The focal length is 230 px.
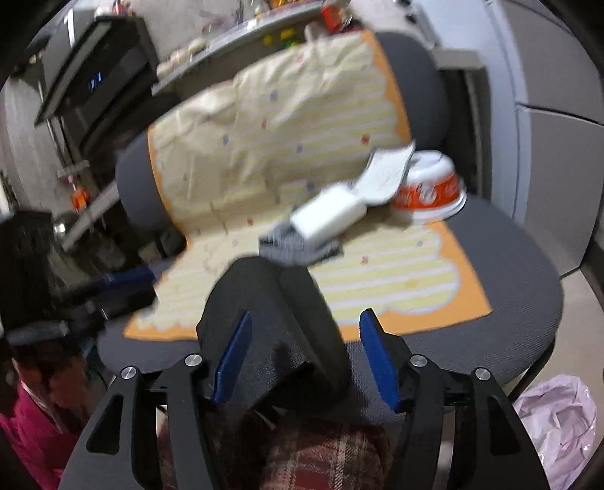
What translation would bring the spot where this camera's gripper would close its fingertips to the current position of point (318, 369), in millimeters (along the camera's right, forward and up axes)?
(7, 2, -33)

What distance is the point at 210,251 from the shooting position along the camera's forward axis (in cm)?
48.7

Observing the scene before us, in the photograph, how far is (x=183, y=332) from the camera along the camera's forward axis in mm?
290

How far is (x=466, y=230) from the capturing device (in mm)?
261

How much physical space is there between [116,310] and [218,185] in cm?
42.0

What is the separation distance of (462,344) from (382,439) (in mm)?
139

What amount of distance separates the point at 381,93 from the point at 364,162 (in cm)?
13.9

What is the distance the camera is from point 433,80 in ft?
0.931

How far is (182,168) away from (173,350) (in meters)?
0.402

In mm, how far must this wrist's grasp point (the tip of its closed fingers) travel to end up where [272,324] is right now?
38

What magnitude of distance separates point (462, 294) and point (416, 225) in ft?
0.482

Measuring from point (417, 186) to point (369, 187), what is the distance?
76mm

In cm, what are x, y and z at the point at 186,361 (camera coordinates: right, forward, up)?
(-4.3, 7.1, -3.9)

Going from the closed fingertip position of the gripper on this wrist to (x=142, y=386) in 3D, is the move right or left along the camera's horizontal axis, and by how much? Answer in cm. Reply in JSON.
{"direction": "left", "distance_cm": 5.8}

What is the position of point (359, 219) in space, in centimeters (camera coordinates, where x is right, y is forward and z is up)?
(9.5, 38.8, 6.2)

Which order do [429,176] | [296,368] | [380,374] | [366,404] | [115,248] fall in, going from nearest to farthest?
[380,374]
[296,368]
[366,404]
[429,176]
[115,248]

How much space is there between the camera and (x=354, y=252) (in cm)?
32.0

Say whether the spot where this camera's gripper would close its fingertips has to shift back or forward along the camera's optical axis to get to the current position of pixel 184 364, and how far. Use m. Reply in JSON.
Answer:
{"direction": "back", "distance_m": 0.060}

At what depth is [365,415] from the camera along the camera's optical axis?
0.507ft

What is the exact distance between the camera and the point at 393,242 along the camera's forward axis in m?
0.307

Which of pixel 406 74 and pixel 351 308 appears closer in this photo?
pixel 351 308

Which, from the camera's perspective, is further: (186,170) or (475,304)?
(186,170)

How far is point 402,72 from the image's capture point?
294 millimetres

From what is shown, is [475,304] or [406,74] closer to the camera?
[475,304]

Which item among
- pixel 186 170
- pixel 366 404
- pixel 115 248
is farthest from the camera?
pixel 115 248

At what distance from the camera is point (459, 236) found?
0.850ft

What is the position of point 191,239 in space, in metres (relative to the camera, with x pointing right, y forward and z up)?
(-0.307, 0.582, 0.045)
